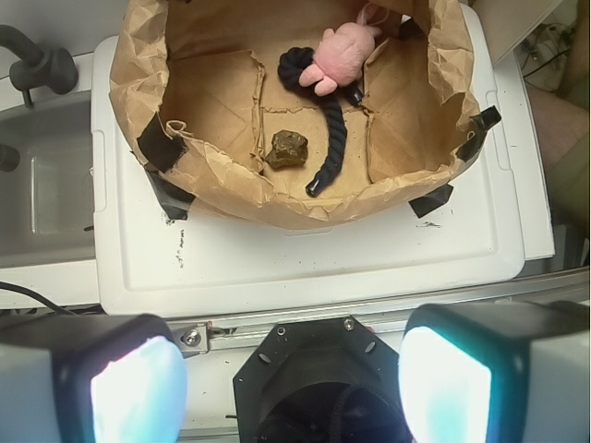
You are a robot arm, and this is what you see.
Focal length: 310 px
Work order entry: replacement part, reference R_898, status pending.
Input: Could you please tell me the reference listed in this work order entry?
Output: The reference listed is R_898.
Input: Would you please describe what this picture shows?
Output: A view from above a gripper shows an open brown paper container held with black tape on a white surface, with a few small items inside and a sink to the left.
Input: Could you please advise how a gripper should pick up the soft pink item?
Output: Gently, with a light squeeze.
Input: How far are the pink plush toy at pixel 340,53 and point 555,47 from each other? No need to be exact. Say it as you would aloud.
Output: One hundred thirty-two centimetres.
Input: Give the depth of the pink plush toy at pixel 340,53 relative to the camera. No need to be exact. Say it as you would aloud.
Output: Twenty-five centimetres.
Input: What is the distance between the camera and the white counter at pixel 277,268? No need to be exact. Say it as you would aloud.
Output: Twenty-nine centimetres.
